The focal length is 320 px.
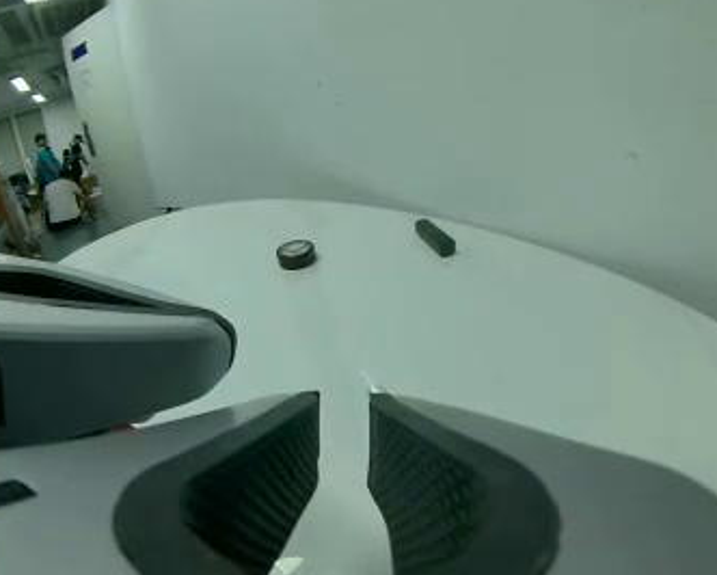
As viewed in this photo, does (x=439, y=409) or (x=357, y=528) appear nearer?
(x=439, y=409)

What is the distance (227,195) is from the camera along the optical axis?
1090 millimetres

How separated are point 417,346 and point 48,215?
4.593 m

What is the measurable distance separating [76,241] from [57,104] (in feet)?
7.060

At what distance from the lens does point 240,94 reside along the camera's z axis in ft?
2.457

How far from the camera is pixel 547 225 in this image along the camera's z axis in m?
0.364

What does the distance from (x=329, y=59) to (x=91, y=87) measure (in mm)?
3008

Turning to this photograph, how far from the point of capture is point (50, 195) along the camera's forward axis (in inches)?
111.14

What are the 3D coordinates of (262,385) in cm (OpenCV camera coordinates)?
(-7.7, 8.0, 25.6)

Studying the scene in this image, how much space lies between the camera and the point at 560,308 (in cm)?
28.6

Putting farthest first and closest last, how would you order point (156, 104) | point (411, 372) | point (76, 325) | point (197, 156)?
point (156, 104) > point (197, 156) > point (411, 372) > point (76, 325)

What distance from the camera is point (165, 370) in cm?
8.2

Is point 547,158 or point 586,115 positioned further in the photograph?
point 547,158

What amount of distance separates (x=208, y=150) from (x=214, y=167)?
0.073 metres

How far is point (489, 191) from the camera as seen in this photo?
15.77 inches

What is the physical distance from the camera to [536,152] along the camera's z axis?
331 millimetres

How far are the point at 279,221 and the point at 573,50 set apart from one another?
0.481 meters

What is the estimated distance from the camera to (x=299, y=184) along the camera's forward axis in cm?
72.4

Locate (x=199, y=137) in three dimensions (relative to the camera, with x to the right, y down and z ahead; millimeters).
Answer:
(-620, -570, 1098)

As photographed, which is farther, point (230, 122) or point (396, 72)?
point (230, 122)

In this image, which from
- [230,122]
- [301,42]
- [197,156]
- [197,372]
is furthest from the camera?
[197,156]

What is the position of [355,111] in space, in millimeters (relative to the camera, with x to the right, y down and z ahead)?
(-4, -298, 502)

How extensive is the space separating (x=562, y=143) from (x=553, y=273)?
14.4 cm
